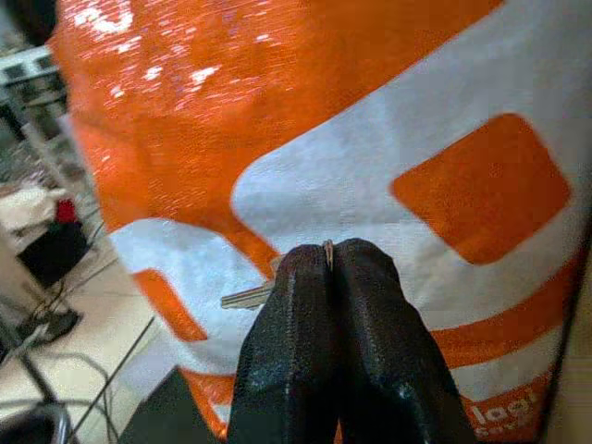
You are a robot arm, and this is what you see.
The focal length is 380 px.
How long would a straight line from the spot at (x=407, y=339) to the spot at (x=282, y=171) be? [cm] Tell me briefly. Answer: Just about 9.6 cm.
How long would a straight line from the spot at (x=503, y=128) to the spot at (x=225, y=255) be? [cm] Tell me briefly. Answer: Just about 13.2 cm.
How long would a straight line from the spot at (x=451, y=197) to the spot at (x=439, y=214) be? [cm] Tell me briefly. Answer: Just about 0.8 cm.
